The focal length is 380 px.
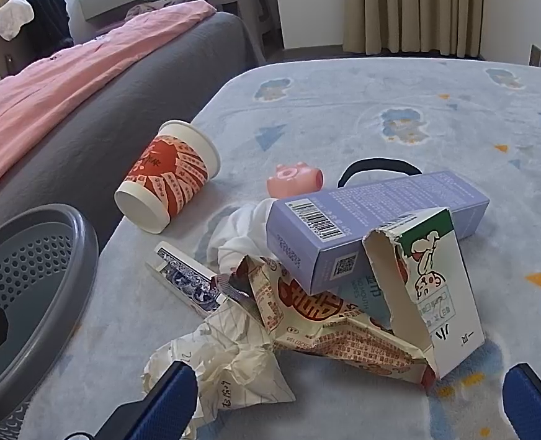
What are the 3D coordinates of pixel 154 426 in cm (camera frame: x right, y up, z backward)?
(-3.2, -5.1, -8.4)

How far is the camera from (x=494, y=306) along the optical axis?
20.3 centimetres

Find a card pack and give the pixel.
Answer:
[187, 282]

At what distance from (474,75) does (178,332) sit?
1.712 ft

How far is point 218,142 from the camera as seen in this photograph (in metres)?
0.433

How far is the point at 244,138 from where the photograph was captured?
42.9 cm

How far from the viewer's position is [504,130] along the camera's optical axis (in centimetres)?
35.4

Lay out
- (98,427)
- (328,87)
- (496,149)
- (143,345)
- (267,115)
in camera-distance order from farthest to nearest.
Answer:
1. (328,87)
2. (267,115)
3. (496,149)
4. (143,345)
5. (98,427)

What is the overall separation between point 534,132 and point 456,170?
0.139m

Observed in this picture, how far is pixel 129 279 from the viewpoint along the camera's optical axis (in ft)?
0.960

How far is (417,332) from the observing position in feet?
0.544

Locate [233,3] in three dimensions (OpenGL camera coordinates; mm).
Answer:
(-276, 1268, -1986)

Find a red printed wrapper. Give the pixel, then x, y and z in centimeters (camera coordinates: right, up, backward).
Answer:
[345,334], at (3.5, -5.6, -17.7)

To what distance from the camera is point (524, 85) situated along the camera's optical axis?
443 mm

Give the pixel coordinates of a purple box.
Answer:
(379,217)

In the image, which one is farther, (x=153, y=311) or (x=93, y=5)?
(x=93, y=5)

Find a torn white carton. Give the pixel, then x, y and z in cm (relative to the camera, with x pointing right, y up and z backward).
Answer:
[438,291], at (7.8, -3.3, -16.4)

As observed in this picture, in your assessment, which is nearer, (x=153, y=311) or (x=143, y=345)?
(x=143, y=345)

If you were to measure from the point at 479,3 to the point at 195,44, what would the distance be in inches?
56.55

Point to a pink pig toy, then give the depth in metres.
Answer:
[298,176], 0.300 metres

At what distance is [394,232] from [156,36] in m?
0.907

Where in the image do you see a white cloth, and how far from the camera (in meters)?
(242,235), 0.259 meters

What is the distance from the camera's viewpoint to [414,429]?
6.37 inches
